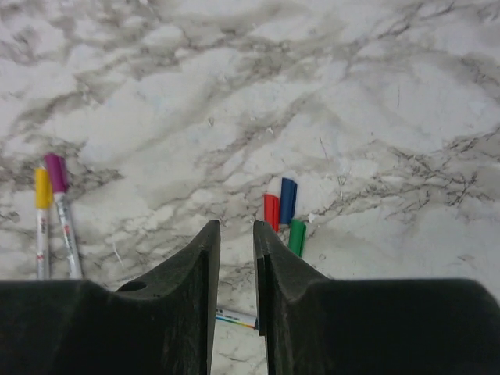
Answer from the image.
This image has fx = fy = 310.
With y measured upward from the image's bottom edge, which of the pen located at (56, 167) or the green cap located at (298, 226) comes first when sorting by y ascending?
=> the green cap
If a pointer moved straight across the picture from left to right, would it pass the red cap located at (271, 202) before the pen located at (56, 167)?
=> no
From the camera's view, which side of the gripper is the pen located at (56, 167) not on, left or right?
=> right
